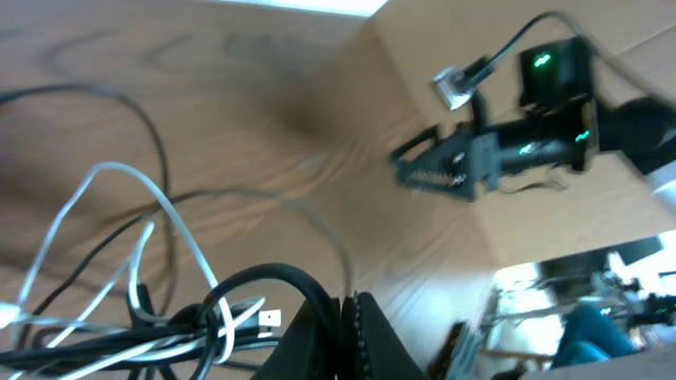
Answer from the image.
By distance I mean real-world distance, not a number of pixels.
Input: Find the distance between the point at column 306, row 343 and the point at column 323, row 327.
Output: Looks like 1.2cm.
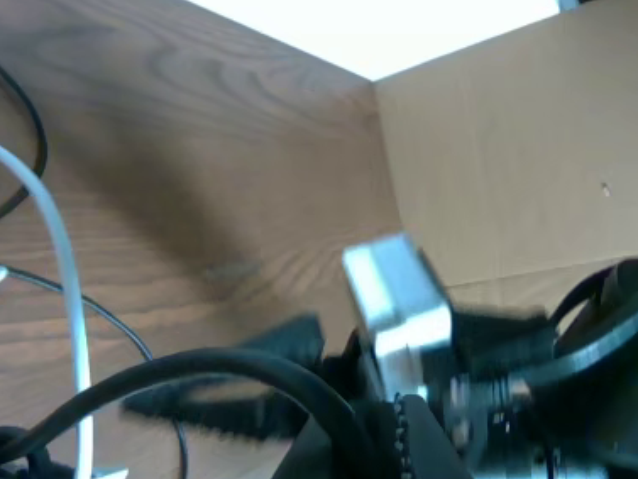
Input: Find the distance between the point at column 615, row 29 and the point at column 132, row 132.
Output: Looks like 73.0cm.
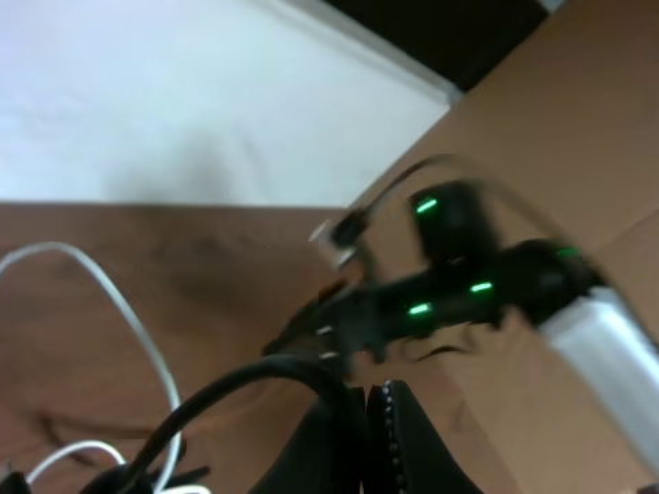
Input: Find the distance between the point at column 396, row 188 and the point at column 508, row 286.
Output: Looks like 71.4cm.
